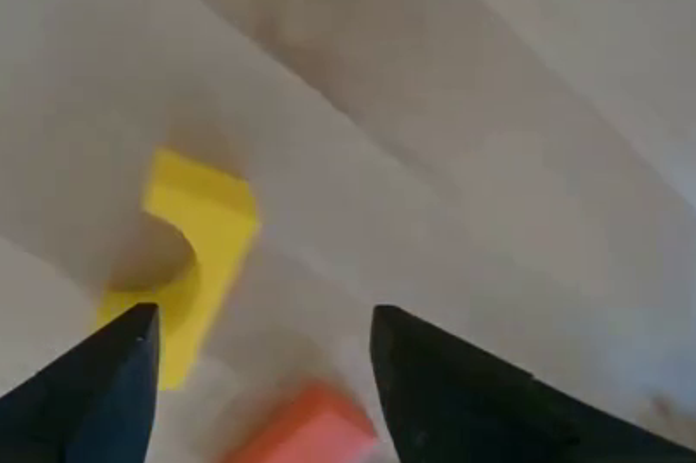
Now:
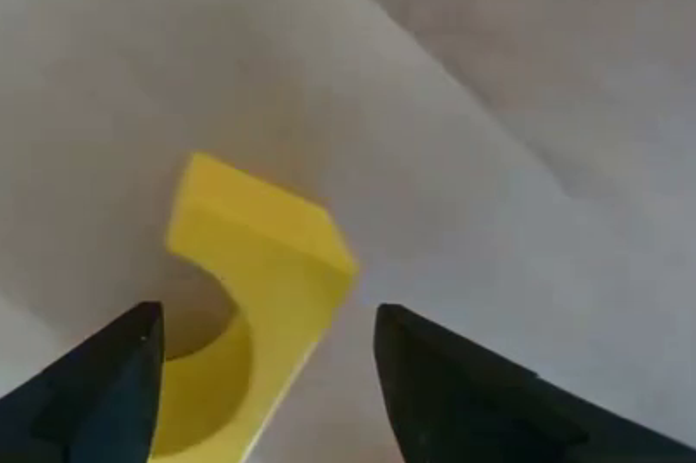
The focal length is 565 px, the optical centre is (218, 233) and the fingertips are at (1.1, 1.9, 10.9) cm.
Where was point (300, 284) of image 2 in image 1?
[234, 233]
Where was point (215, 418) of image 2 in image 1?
[179, 320]
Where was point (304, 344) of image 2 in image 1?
[234, 274]
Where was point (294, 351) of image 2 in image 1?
[227, 279]
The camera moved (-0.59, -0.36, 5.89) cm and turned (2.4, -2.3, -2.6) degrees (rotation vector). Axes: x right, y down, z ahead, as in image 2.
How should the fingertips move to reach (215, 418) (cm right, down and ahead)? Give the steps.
In image 1: (179, 320)
Lens distortion: small
Without the rotation = (179, 320) rotated by (-2.4, 2.3, 2.6) degrees = (197, 343)
Disparity in y = 343 - 418 = -75 px
Pixels from centre = 343 - 233 = 110 px
Depth = (focal length * move down - pixels from centre * move ahead) / disparity = (565 * (-0.36) - 110 * 5.89) / (-75) = (-203.4 - 647.9) / (-75) = -851.3 / (-75) = 11.4 cm
Right of the camera = (x - centre x) * depth / focal length = (215 - 218) * 11.4 / 565 = -0.1 cm
Down from the camera = (y - centre y) * depth / focal length = (418 - 233) * 11.4 / 565 = 3.7 cm
From the fingertips = (right, down, depth) - fingertips = (-0.1, 3.7, 11.4) - (1.1, 1.9, 10.9) = (-1.2, 1.8, 0.5) cm
Would closing now pinch that exact spot? no
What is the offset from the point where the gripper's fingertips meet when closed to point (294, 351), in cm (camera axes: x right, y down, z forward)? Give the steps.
In image 1: (227, 279)
Lens distortion: small
Without the rotation = (227, 279) rotated by (-2.4, 2.3, 2.6) degrees = (247, 304)
Disparity in x = 247 - 294 = -47 px
Pixels from centre = 247 - 218 = 29 px
Depth = (focal length * move right - pixels from centre * move ahead) / disparity = (565 * (-0.59) - 29 * 5.89) / (-47) = (-333.35 - 170.81) / (-47) = -504.16 / (-47) = 10.7 cm
Right of the camera = (x - centre x) * depth / focal length = (294 - 218) * 10.7 / 565 = 1.4 cm
Down from the camera = (y - centre y) * depth / focal length = (351 - 233) * 10.7 / 565 = 2.2 cm
From the fingertips = (right, down, depth) - fingertips = (1.4, 2.2, 10.7) - (1.1, 1.9, 10.9) = (0.3, 0.3, -0.2) cm
Would closing now pinch that exact spot? yes
